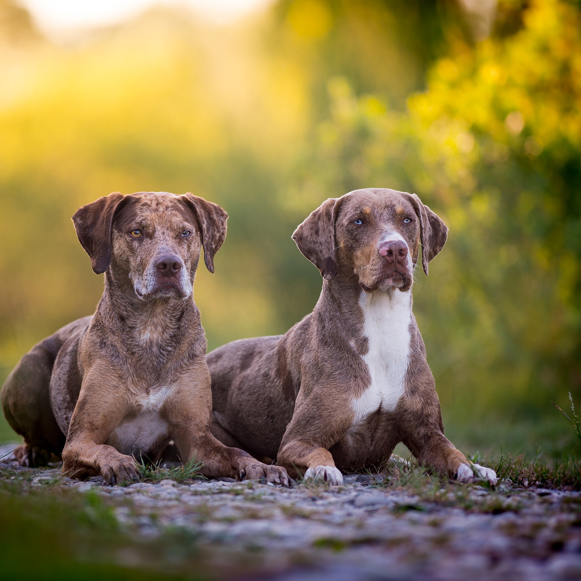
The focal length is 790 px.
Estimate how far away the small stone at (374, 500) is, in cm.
458.2
